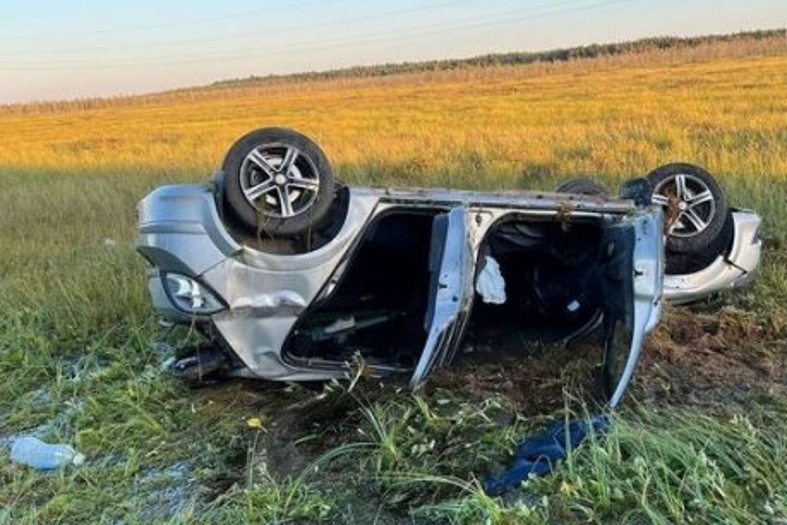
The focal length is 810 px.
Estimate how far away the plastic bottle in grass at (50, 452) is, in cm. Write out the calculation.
Edges: (9, 445), (83, 462)
True size ≈ 32.8 cm
Size in the image = sqrt((83 - 9)^2 + (462 - 445)^2) = 76 px
Depth = focal length * true size / size in the image = 810 * 32.8 / 76 = 349.6 cm
